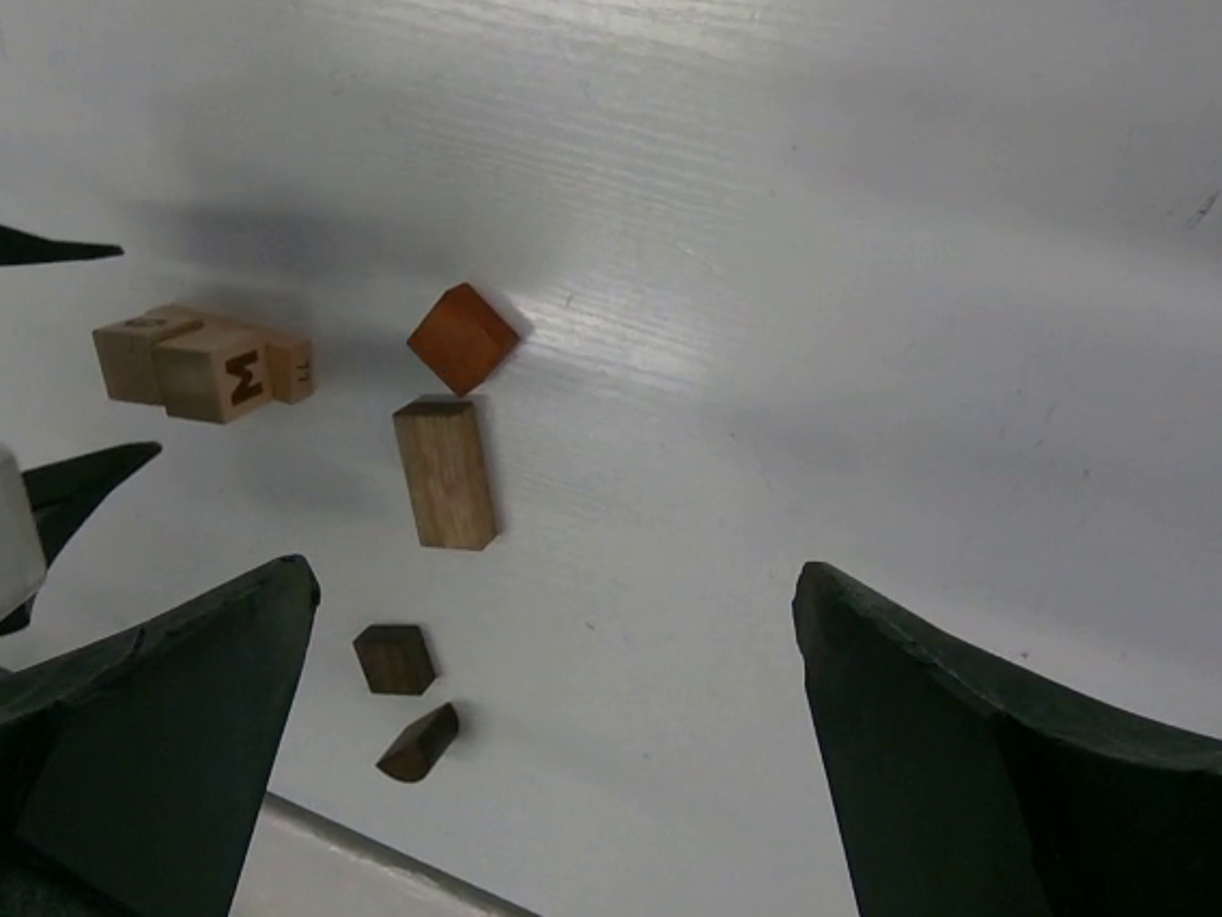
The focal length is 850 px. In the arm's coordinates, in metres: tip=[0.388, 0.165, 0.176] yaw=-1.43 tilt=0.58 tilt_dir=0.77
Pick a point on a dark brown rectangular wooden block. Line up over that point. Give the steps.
Dark brown rectangular wooden block: at (394, 657)
Going straight down, the gripper lands at: (740, 345)
Gap right in the picture ≈ -0.146 m
Gap up in the picture ≈ -0.158 m
Picture right, in the arm's axes = (cos(yaw), sin(yaw)) = (cos(-1.43), sin(-1.43)) = (0.140, -0.990)
Picture up, in the arm's axes = (-sin(yaw), cos(yaw)) = (0.990, 0.140)
Move = gap right × picture right + gap up × picture up = -0.146 × (0.140, -0.990) + (-0.158) × (0.990, 0.140) = (-0.177, 0.122) m
Goal = tip + move = (0.388, 0.165) + (-0.177, 0.122) = (0.211, 0.287) m
Distance to move = √((-0.177)² + 0.122²) = 0.215 m
Lined up already (within 0.02 m)? 0.215 ≥ 0.02, so no
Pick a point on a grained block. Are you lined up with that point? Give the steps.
Grained block: at (437, 431)
Going straight down, the gripper lands at: (740, 345)
Gap right in the picture ≈ -0.112 m
Gap up in the picture ≈ -0.042 m
Picture right, in the arm's axes = (cos(yaw), sin(yaw)) = (cos(-1.43), sin(-1.43)) = (0.140, -0.990)
Picture up, in the arm's axes = (-sin(yaw), cos(yaw)) = (0.990, 0.140)
Move = gap right × picture right + gap up × picture up = -0.112 × (0.140, -0.990) + (-0.042) × (0.990, 0.140) = (-0.057, 0.105) m
Goal = tip + move = (0.388, 0.165) + (-0.057, 0.105) = (0.331, 0.270) m
Distance to move = √((-0.057)² + 0.105²) = 0.119 m
Lined up (within 0.02 m)? 0.119 ≥ 0.02, so no
